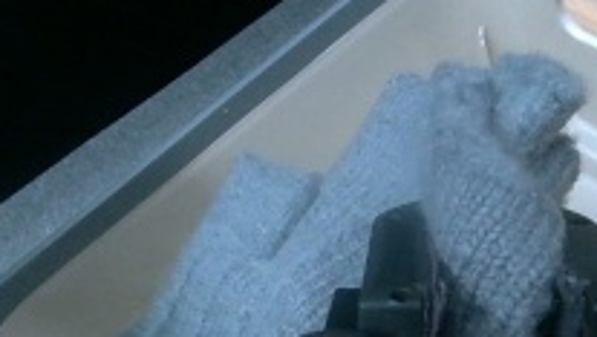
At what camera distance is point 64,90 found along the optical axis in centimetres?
126.9

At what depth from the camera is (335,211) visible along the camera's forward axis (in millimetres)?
135

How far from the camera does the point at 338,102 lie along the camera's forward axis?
0.27 meters

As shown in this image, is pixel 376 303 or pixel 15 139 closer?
pixel 376 303

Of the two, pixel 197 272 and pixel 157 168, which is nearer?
pixel 197 272

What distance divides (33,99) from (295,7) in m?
0.56

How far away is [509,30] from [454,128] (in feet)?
0.56

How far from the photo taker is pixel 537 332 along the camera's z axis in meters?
0.08

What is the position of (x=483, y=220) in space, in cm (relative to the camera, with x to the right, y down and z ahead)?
(2.8, 0.8, 9.2)

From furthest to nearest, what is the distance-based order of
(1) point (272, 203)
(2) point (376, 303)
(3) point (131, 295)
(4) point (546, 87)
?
(3) point (131, 295), (1) point (272, 203), (4) point (546, 87), (2) point (376, 303)

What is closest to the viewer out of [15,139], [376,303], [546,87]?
[376,303]

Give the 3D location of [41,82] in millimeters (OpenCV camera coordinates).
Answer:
(-446, -149, 1238)

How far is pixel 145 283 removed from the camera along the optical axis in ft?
0.87

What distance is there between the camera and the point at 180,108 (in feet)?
4.62

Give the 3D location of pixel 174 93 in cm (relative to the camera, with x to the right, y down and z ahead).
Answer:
(-25.8, -15.8, 145.1)

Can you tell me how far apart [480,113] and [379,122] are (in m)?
0.03

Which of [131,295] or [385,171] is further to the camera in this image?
[131,295]

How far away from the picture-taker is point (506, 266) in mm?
83

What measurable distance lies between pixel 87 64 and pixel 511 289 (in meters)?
1.26

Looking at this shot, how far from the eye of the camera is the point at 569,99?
119 mm

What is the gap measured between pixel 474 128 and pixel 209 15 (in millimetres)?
1245

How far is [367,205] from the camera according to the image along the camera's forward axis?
5.17 inches

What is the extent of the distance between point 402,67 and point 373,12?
0.099 feet
